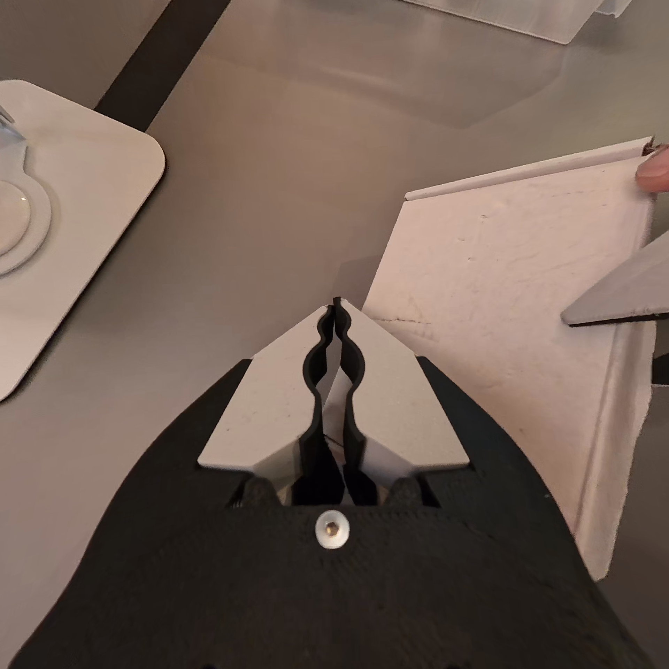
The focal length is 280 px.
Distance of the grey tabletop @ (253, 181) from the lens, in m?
About 0.217 metres from the camera.
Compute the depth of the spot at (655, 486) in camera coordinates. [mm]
Estimated at 178 millimetres.
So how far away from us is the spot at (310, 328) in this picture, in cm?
Maybe 11.2 centimetres.
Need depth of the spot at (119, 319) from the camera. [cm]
Depth: 19.4 centimetres.
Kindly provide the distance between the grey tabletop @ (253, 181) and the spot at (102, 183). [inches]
Somewhere around 4.4 inches.
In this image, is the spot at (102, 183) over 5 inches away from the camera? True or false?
True
